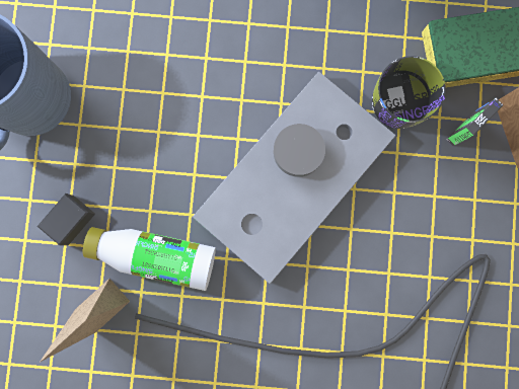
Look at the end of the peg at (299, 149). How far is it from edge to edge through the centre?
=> 4.9 centimeters
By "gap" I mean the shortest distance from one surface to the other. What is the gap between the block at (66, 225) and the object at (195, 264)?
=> 1.1 centimeters
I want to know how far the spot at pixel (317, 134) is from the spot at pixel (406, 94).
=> 10.9 centimeters
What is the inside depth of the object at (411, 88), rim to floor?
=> 4.1 centimeters
